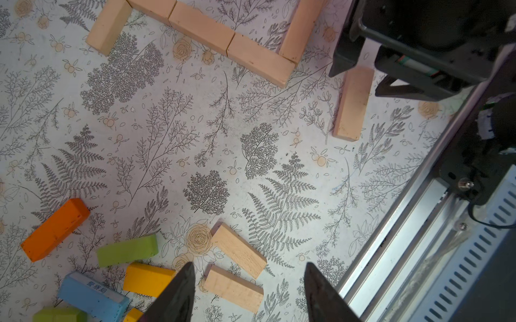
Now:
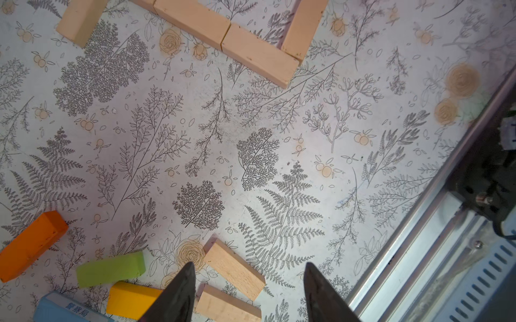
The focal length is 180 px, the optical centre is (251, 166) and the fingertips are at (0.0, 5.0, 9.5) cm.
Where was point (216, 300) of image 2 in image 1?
[222, 278]
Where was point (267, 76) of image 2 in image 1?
[266, 77]
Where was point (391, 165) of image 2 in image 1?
[380, 155]
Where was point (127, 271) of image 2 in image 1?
[142, 253]
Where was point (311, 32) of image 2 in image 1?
[306, 39]
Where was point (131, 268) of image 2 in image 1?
[145, 250]
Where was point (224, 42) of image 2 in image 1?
[229, 49]
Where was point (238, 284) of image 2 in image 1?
[242, 262]
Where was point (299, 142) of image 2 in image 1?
[296, 135]
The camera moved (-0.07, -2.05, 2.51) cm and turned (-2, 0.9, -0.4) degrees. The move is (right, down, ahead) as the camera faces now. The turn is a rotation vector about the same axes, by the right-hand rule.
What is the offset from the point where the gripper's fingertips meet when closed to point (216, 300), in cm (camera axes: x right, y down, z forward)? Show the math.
Same point in image 1: (222, 278)
Lens distortion: small
Without the rotation = (222, 278) rotated by (2, -0.9, 0.4) degrees = (219, 270)
Parallax in y = 270 − 300 = -30 px
Pixels from centre = 270 − 166 = 104 px
Depth = (focal length × move down − pixels from centre × move ahead) / parallax = (180 × (-2.05) − 104 × 2.51) / (-30) = (-369 − 261.04) / (-30) = -630.04 / (-30) = 21.0 cm
Right of the camera ≈ -4.0 cm
Down from the camera ≈ 14.6 cm
Offset = (right, down, depth) − fingertips = (-4.0, 14.6, 21.0) − (0.0, 5.0, 9.5) = (-4.0, 9.6, 11.5) cm
Between the fingers? no
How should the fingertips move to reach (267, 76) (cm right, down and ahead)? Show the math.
Same point in image 1: (266, 77)
Lens distortion: small
Without the rotation = (266, 77) rotated by (2, -0.9, 0.4) degrees = (264, 69)
Parallax in y = 69 − 76 = -7 px, too small to triangulate
Estimated depth ≈ 21.4 cm
Right of the camera ≈ 1.9 cm
Down from the camera ≈ -10.1 cm
Offset = (right, down, depth) − fingertips = (1.9, -10.1, 21.4) − (0.0, 5.0, 9.5) = (1.9, -15.1, 11.9) cm
Between the fingers? no
